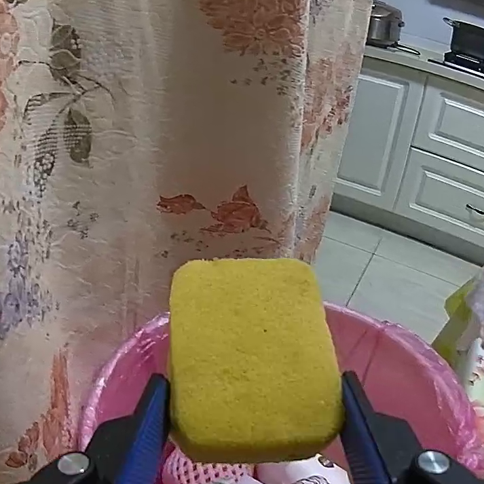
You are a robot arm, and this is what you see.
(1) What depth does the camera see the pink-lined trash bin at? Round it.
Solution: Around 0.29 meters.
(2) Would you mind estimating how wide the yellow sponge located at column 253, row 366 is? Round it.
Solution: It measures about 0.05 meters.
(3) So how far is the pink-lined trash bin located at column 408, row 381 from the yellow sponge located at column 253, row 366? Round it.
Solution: About 0.21 meters, straight-line.
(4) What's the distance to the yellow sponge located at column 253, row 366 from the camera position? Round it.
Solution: The depth is 0.11 meters.
